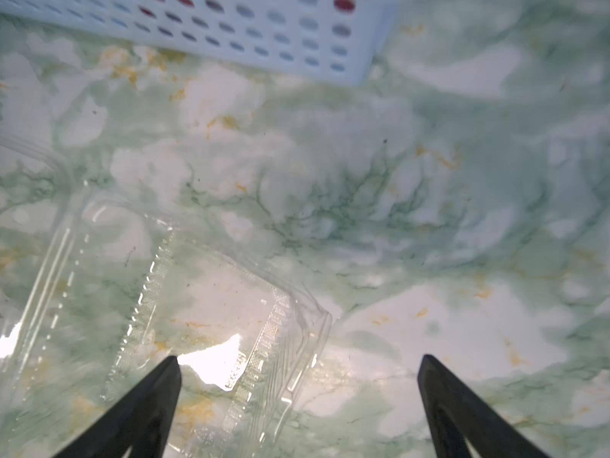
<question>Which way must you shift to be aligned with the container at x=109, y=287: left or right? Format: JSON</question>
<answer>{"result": "left"}</answer>
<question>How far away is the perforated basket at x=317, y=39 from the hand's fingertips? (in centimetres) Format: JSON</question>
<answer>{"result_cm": 13.7}</answer>
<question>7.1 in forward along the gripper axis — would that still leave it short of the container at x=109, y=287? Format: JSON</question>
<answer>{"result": false}</answer>
